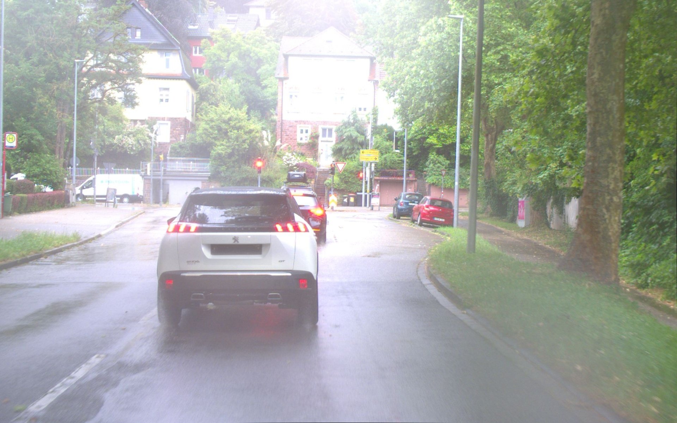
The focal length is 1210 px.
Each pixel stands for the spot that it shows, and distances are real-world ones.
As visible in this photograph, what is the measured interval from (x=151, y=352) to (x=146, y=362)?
68.6 inches

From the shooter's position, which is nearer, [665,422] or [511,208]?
[665,422]

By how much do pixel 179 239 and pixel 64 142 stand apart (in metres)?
68.0

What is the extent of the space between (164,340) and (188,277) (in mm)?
696

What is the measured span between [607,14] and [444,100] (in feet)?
109

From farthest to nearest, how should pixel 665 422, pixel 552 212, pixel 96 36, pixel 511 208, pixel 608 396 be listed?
pixel 96 36 > pixel 511 208 > pixel 552 212 > pixel 608 396 > pixel 665 422

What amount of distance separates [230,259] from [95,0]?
6425cm

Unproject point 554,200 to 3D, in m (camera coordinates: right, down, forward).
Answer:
(8.75, -0.28, 48.52)

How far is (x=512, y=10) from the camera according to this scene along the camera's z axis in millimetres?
50980

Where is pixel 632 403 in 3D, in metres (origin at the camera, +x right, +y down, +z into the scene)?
(2.02, 1.33, 8.23)

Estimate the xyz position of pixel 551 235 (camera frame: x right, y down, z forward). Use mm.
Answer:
(9658, 1245, 54265)

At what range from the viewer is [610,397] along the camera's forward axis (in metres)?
8.63

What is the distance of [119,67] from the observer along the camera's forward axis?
7738 centimetres

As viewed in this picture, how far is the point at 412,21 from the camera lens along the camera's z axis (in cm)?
6200

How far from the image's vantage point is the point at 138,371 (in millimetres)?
10053

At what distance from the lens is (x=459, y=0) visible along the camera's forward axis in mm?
56803

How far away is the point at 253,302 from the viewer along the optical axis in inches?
489

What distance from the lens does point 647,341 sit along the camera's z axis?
11.2 meters

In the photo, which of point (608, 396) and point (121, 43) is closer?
point (608, 396)

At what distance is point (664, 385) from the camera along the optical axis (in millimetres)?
8631

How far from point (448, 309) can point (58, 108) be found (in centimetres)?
6367

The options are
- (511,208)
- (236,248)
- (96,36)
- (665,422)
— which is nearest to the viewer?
(665,422)

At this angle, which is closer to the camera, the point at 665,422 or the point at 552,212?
the point at 665,422
